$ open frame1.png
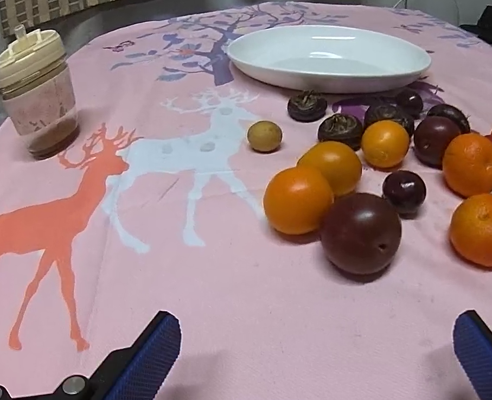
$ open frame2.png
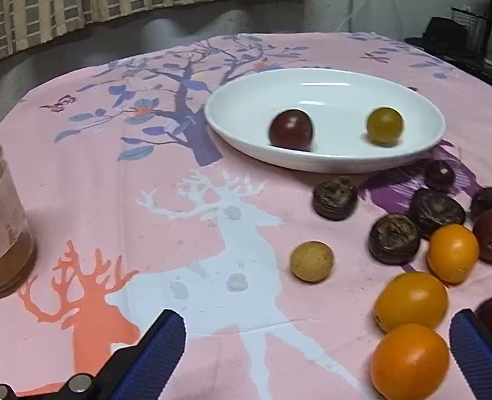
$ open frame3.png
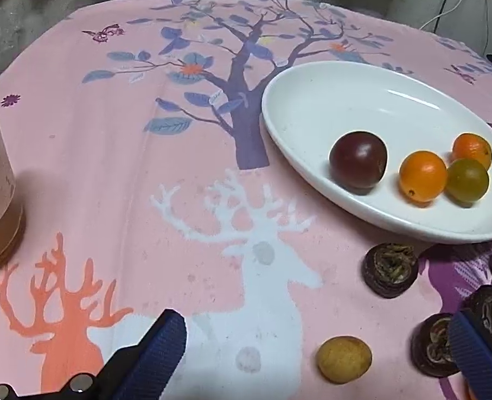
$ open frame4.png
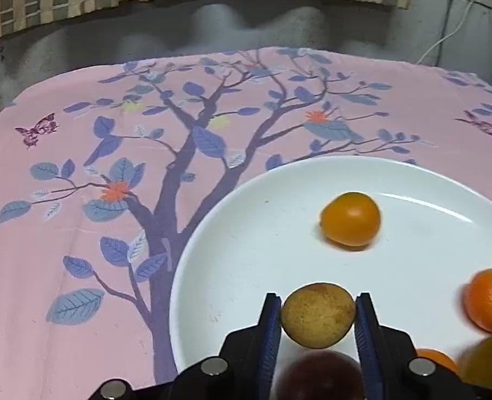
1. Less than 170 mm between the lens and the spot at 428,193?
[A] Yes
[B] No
[B]
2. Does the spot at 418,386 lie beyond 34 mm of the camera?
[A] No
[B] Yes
[B]
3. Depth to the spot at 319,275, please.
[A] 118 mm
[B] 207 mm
[B]
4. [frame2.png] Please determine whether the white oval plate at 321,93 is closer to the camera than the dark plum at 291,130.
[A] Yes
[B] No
[B]
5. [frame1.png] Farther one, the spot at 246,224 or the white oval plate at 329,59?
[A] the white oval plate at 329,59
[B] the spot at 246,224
[A]
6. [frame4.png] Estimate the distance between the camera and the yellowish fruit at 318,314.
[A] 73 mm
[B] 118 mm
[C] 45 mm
[B]
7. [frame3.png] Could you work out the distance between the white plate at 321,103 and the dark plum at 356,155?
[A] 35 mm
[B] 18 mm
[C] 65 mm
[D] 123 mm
[D]
